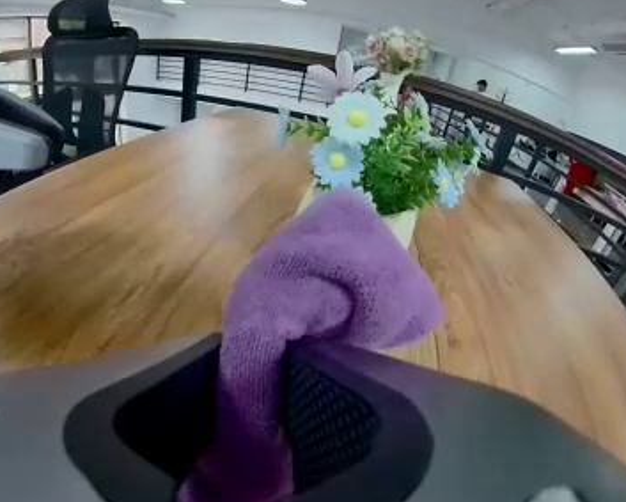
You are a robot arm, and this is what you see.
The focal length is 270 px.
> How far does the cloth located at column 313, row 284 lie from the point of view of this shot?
10.3 cm.
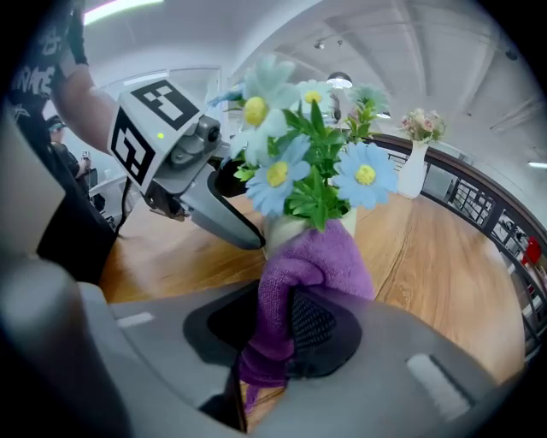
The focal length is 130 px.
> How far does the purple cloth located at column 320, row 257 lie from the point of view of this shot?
9.2 cm.
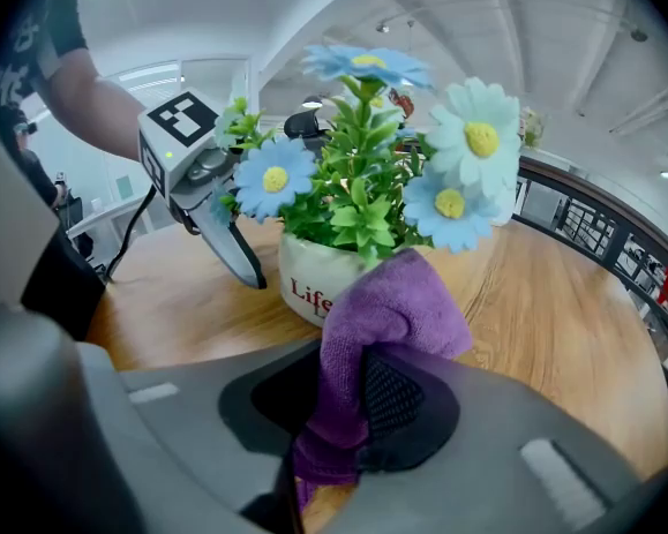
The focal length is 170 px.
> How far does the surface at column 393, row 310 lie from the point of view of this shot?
9.5 cm.
